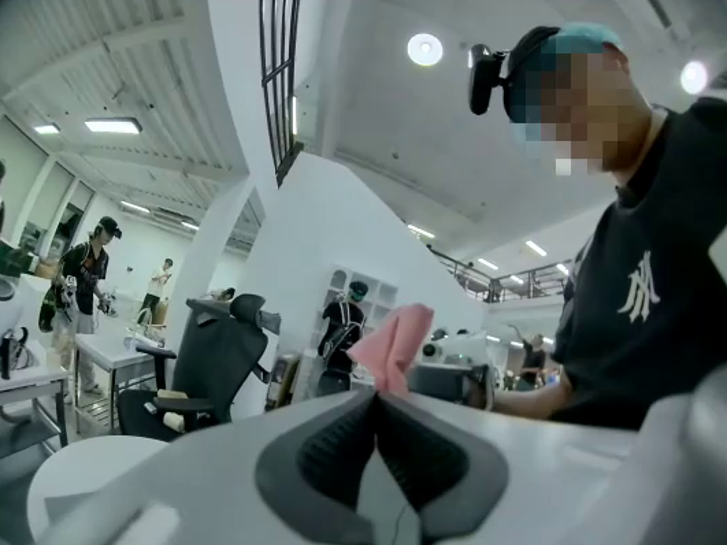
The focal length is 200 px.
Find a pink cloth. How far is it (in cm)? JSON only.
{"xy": [388, 351], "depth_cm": 14.0}
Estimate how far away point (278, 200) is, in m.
2.870
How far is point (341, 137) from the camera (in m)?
4.894
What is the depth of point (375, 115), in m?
4.031
